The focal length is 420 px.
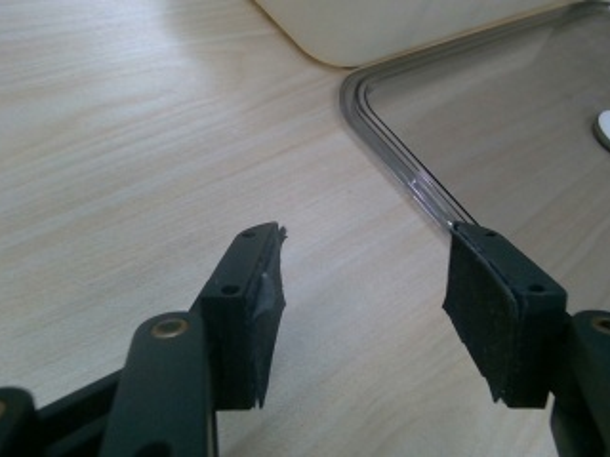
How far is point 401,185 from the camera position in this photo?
18.4 centimetres

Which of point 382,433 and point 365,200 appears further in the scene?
point 365,200

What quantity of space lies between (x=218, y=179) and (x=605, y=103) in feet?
0.83

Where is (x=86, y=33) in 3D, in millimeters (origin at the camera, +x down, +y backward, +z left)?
(-90, -194, 100)

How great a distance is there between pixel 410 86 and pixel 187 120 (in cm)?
11.9

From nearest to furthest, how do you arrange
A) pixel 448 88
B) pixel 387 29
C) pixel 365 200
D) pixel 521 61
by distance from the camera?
pixel 365 200 < pixel 387 29 < pixel 448 88 < pixel 521 61

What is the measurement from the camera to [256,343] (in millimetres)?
75

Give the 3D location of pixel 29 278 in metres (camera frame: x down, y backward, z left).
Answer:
(0.016, -0.135, 0.087)

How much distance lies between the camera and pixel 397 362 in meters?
0.14

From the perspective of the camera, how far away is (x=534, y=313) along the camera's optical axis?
68 mm

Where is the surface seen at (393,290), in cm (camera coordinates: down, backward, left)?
(2.4, -15.6, -3.4)

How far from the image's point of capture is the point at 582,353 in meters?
0.06

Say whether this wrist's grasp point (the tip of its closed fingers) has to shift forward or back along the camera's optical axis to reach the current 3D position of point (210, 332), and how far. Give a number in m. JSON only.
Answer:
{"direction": "back", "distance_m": 0.040}

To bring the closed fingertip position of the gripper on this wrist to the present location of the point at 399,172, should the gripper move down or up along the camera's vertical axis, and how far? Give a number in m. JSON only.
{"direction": "up", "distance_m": 0.033}

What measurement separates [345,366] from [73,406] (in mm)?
92

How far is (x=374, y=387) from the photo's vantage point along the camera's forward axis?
0.14 m

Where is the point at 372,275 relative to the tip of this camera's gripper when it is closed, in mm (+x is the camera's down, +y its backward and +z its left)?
(10, -45, -11)

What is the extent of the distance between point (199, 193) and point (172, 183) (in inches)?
0.43

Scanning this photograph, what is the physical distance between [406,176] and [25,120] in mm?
157

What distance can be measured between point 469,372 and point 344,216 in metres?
0.07

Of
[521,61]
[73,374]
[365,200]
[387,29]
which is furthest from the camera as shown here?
[521,61]

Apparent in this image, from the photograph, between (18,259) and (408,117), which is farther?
(408,117)

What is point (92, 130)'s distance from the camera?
0.17m

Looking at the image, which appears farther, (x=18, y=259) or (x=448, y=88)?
(x=448, y=88)

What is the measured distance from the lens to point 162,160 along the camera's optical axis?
16.7cm

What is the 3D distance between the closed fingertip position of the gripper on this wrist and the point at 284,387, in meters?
0.05

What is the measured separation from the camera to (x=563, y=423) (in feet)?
0.22
